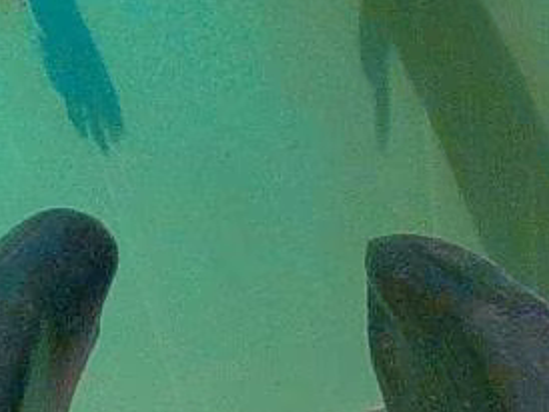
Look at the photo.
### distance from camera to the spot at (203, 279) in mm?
307

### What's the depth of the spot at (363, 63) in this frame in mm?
291

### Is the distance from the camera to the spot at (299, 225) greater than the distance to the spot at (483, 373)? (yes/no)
yes

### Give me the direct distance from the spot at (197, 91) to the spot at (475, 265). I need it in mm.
193

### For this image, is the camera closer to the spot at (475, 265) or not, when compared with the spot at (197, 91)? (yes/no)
yes

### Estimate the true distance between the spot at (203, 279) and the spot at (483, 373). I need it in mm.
237

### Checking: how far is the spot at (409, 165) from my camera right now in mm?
318

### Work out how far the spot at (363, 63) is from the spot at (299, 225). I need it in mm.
64

